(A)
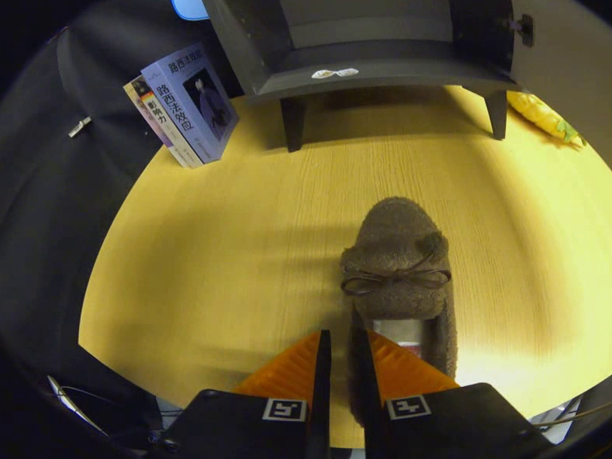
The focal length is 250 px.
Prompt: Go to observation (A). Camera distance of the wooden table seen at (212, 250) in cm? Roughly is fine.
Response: 34 cm

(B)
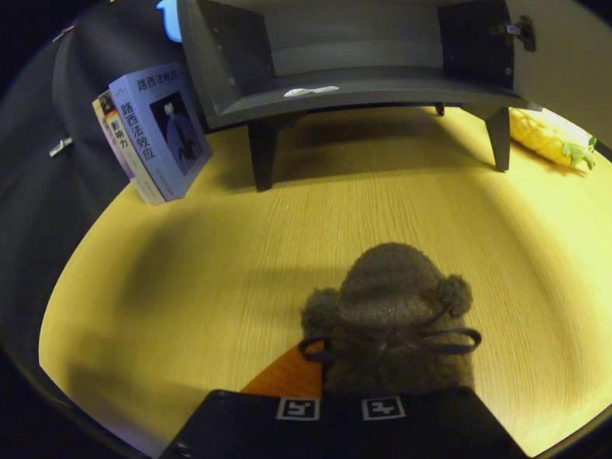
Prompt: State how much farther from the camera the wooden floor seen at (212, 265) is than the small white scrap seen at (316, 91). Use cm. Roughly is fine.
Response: 4 cm

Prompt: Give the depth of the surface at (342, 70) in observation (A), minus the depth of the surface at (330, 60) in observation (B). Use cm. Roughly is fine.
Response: -13 cm

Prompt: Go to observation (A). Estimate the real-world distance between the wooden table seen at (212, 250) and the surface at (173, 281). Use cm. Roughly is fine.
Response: 8 cm

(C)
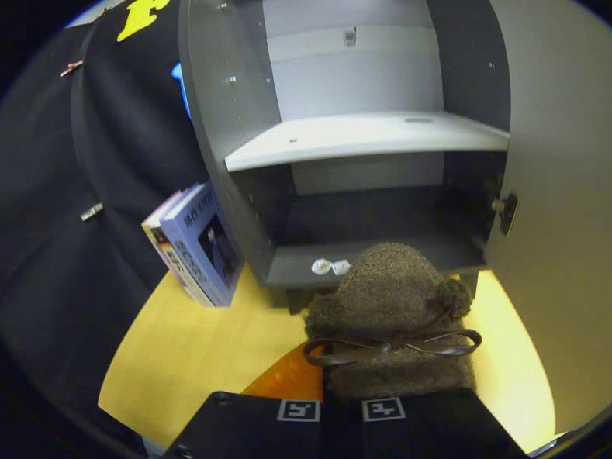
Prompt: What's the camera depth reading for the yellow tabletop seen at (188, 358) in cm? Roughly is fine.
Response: 40 cm

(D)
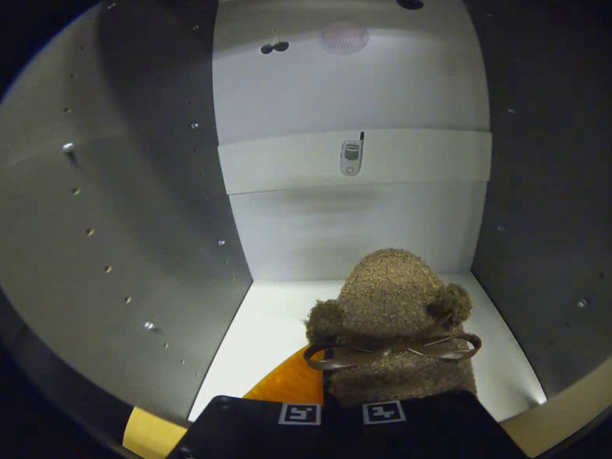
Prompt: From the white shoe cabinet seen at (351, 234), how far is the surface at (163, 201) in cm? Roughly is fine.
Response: 22 cm

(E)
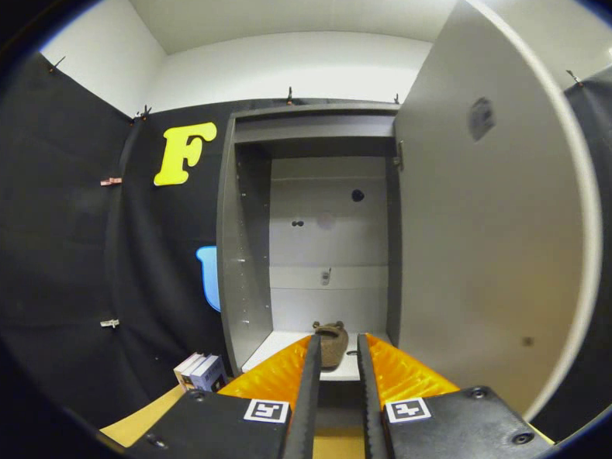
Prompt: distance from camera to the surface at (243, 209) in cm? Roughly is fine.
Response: 60 cm

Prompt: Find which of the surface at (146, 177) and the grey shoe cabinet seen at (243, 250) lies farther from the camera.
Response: the surface at (146, 177)

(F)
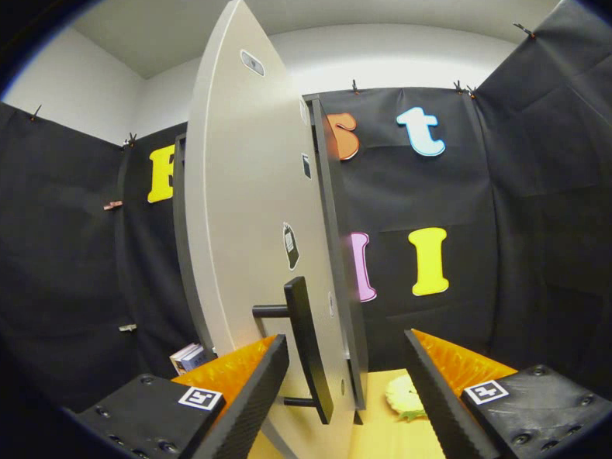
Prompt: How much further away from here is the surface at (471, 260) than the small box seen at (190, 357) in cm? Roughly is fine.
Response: 17 cm

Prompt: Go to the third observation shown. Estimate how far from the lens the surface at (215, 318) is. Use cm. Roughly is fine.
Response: 49 cm

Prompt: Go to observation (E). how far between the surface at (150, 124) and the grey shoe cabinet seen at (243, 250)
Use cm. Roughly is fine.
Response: 98 cm

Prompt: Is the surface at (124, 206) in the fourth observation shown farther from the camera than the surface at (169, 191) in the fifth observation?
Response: no

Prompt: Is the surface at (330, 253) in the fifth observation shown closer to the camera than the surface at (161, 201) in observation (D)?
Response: no

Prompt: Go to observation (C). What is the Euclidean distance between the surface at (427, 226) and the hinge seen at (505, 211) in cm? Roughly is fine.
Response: 18 cm

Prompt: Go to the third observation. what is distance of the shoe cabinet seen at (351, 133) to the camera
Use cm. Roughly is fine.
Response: 29 cm

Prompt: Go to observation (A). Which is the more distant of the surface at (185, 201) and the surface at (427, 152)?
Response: the surface at (185, 201)

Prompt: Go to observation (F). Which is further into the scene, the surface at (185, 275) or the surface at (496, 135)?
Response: the surface at (496, 135)

